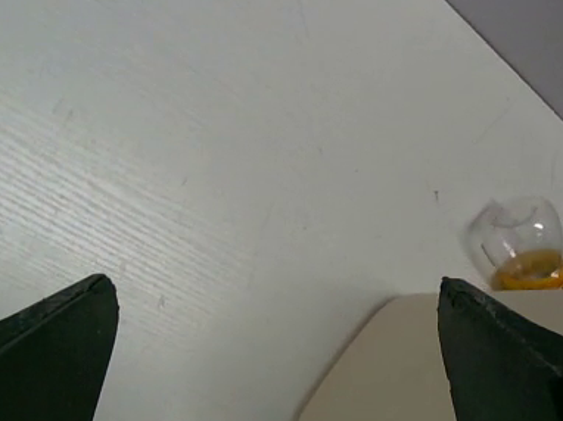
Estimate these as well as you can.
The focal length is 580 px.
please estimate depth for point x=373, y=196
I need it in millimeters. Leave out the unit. 458
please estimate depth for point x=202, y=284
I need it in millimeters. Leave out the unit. 376
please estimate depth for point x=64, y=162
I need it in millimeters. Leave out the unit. 338
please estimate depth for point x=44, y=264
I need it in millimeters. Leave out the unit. 328
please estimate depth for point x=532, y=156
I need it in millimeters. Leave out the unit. 571
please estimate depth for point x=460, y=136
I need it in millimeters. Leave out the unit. 517
